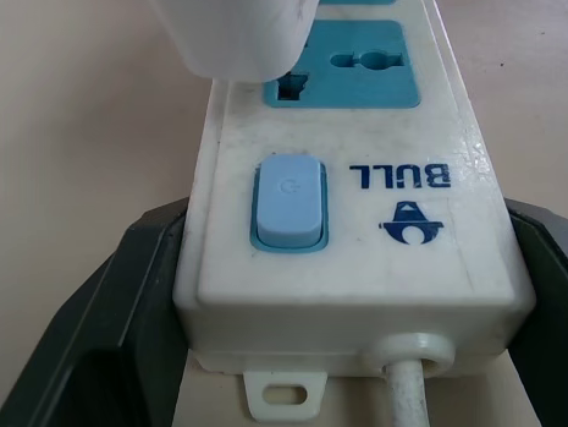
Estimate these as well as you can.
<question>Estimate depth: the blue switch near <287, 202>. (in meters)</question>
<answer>0.083 meters</answer>
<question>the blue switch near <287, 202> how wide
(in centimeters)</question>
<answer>1.3 centimeters</answer>
